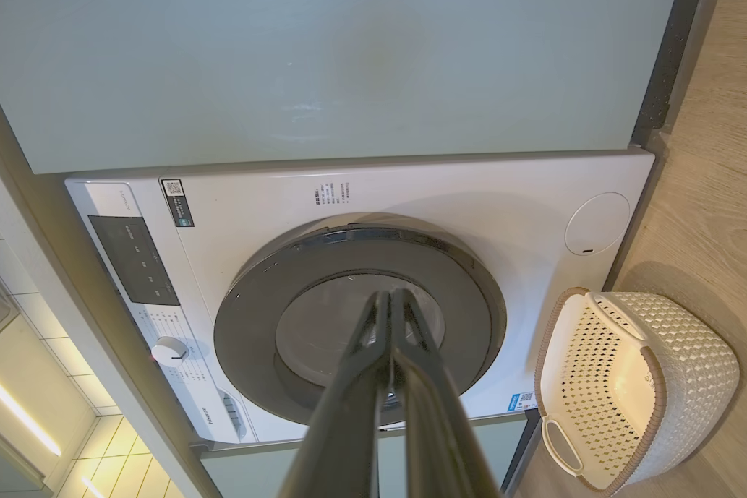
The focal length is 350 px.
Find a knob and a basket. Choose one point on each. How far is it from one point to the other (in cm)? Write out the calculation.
Knob: pixel (169, 350), depth ≈ 57.9 cm
Basket: pixel (622, 418), depth ≈ 63.3 cm
Difference in the image plane ≈ 80.4 cm
Depth difference = 63.3 - 57.9 = 5.4 cm
Straight-line distance = sqrt(difference in the image plane^2 + depth difference^2) = sqrt(80.4^2 + 5.4^2) = 80.6 cm
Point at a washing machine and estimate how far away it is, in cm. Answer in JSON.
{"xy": [249, 250], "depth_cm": 51.2}
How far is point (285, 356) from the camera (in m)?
0.655
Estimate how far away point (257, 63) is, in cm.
39.2
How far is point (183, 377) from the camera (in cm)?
63.1
